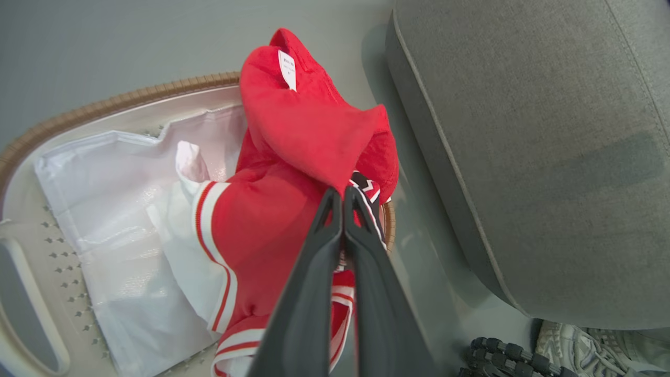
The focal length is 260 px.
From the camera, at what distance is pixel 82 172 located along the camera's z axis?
19.0 cm

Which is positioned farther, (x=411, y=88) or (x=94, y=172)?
(x=411, y=88)

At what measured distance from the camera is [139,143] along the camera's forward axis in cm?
20.8

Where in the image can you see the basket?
[131,95]

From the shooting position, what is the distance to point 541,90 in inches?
10.87

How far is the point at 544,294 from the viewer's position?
326mm

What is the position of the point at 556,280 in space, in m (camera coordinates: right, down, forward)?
(0.277, 0.126, 0.310)

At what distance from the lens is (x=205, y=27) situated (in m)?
0.387

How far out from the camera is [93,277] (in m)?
0.199

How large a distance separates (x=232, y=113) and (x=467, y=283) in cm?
52.4

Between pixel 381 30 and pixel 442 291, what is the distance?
21.72 inches

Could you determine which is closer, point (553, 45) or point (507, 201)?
point (553, 45)

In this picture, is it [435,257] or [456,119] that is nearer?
[456,119]

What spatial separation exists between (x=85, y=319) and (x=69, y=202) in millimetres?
91

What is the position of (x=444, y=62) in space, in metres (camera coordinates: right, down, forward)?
(0.154, -0.169, 0.360)

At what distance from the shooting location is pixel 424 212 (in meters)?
0.497

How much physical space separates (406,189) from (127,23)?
20.12 inches

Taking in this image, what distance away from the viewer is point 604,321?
284mm
